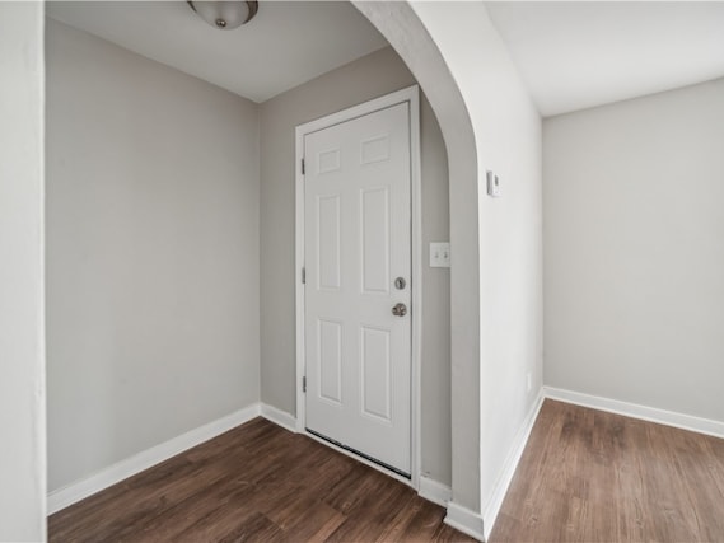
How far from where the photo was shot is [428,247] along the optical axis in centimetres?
176

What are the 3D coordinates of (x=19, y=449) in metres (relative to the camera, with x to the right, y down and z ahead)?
(-0.36, 0.19, 0.35)

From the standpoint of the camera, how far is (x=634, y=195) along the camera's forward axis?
2626 mm

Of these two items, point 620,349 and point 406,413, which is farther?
point 620,349

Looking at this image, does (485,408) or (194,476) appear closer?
(485,408)

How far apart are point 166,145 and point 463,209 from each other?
5.86 ft

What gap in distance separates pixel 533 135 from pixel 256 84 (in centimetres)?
204

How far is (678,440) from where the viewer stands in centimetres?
234

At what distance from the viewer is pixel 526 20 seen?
1713mm

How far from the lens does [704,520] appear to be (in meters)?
1.64

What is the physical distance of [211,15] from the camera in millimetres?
1595

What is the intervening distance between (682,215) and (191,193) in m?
3.32

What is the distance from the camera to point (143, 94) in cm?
196

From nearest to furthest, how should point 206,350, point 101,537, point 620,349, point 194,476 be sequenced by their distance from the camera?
1. point 101,537
2. point 194,476
3. point 206,350
4. point 620,349

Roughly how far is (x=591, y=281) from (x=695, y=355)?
771mm

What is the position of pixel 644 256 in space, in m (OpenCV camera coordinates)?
(2.06, -0.11, 2.61)

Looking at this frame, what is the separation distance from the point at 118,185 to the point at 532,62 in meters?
2.48

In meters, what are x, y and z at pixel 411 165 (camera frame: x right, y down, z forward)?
(0.25, -0.55, 1.82)

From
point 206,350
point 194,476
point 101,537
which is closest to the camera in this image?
point 101,537

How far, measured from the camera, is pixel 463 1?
141 cm

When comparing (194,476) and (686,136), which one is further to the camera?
(686,136)

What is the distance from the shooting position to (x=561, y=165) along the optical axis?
289 centimetres

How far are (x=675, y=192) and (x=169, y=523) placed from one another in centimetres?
362
